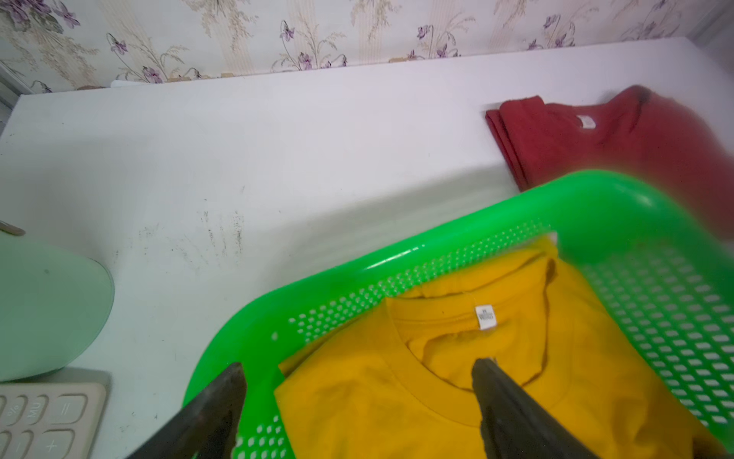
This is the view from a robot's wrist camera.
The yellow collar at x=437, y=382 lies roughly 134 millimeters from the fingertips.
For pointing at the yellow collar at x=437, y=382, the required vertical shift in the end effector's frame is down.
